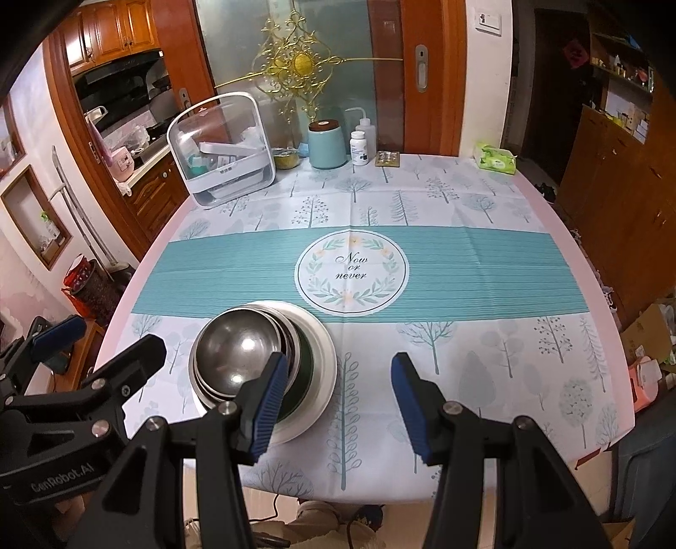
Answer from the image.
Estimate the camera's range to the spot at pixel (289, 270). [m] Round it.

0.47 m

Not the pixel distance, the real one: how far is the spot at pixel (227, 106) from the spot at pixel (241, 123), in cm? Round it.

6 cm

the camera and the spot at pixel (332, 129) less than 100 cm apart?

yes

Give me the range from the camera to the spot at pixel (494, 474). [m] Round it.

0.22 m

